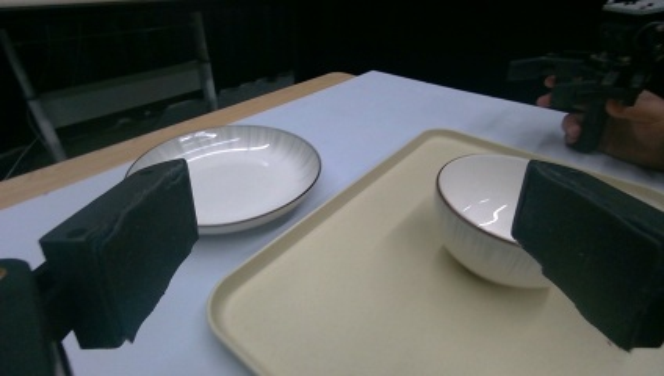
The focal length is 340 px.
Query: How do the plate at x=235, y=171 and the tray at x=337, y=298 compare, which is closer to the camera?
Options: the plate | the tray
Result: the tray
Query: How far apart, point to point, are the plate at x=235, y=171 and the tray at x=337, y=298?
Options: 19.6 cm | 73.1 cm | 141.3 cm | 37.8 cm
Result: 19.6 cm
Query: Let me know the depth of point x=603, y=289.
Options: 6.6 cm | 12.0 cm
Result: 6.6 cm
